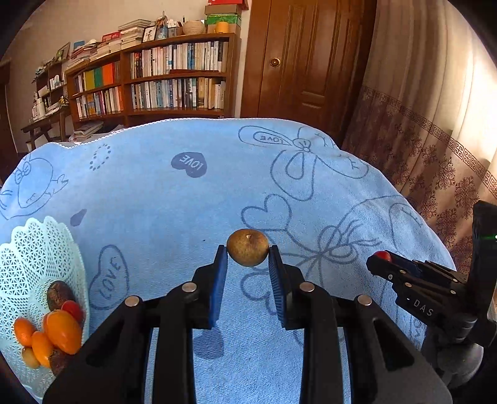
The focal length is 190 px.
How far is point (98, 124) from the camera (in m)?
1.331
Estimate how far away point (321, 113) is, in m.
1.228
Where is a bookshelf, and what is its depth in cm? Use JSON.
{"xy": [174, 78], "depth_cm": 102.4}
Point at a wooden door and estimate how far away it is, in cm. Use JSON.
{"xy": [304, 59], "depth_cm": 98.8}
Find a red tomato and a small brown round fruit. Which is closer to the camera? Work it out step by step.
Red tomato: pixel (383, 255), depth ≈ 17.0 cm
Small brown round fruit: pixel (248, 251), depth ≈ 11.8 cm
Compare the depths: 11.8 < 17.0
Closer: small brown round fruit
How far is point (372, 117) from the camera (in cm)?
83.8
